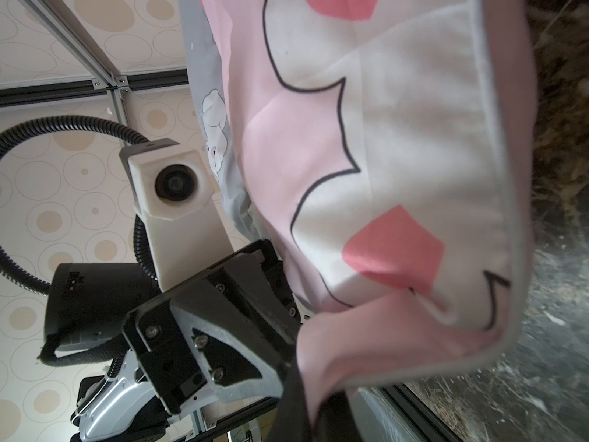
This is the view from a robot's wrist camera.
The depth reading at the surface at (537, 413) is 14 centimetres.
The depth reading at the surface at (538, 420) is 14 centimetres.
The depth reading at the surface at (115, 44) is 65 centimetres.
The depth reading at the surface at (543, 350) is 13 centimetres.
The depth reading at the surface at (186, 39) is 45 centimetres.
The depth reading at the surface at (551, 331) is 12 centimetres.
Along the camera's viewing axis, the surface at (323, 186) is 9 centimetres out.
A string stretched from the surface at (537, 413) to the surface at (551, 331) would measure 6 centimetres.
